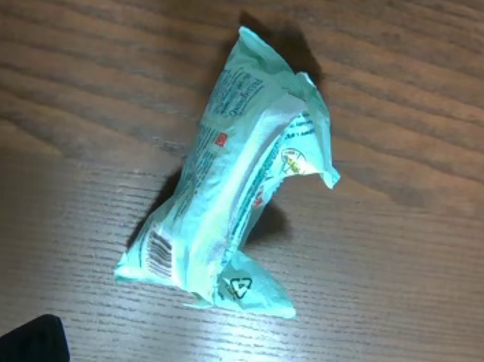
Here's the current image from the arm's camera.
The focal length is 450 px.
How far across, left or right, is the green packet seen at (261, 144) from the jaws? Use a full sentence.

I need to move sideways to line up with the green packet seen at (261, 144), and the move is 0.005 meters left.

left shift needed to align gripper with the barcode seen at (159, 246)? (Y/N)

Y.

Would you say the end effector should go up or down, in its camera view, to point directly at the green packet seen at (261, 144)? Use a full sentence.

In the camera picture, the vertical way to aim at the green packet seen at (261, 144) is up.

Would the barcode seen at (159, 246) remain out ahead of the end effector after it moves 0.036 meters forward? (Y/N)

Y.

If the end effector travels 0.06 meters straight along where it's pointed, does it stop short of the green packet seen at (261, 144)? (Y/N)

Y.

